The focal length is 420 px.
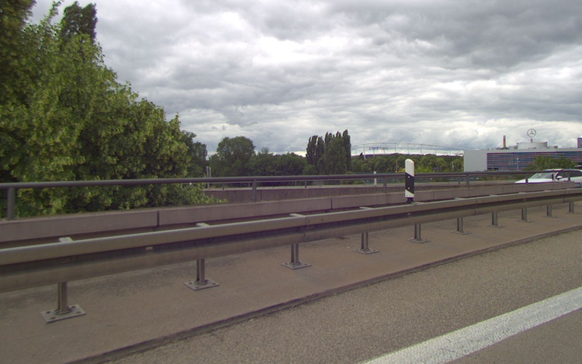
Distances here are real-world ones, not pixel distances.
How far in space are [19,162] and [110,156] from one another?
4.59ft

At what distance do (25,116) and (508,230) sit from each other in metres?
8.53

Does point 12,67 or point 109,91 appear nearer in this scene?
point 12,67

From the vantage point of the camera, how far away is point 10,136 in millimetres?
6559

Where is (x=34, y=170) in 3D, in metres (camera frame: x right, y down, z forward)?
(-3.89, -0.18, 6.27)

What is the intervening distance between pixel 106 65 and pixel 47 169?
2.67 metres

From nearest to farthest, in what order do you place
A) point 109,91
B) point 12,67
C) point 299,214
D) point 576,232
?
1. point 299,214
2. point 12,67
3. point 576,232
4. point 109,91

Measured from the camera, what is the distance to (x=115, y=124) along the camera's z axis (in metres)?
8.34

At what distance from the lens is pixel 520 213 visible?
10388mm

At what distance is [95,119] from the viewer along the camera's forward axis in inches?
318

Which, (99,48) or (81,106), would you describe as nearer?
(81,106)

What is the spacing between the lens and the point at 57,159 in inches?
246

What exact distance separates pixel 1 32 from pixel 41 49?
5.44 ft

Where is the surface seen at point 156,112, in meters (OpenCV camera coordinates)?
(-2.79, -1.39, 8.59)

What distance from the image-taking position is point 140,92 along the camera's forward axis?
28.1 ft

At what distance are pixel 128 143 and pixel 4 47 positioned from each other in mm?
2559

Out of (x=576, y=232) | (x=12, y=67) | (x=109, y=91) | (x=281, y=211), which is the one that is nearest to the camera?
(x=281, y=211)

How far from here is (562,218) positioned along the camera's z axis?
9.78 metres

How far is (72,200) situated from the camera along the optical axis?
272 inches

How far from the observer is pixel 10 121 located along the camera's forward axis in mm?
6550

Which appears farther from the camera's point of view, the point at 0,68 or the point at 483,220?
the point at 483,220

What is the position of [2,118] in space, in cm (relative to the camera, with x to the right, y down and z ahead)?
(-461, -97, 655)

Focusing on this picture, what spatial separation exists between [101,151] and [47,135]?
1198 millimetres
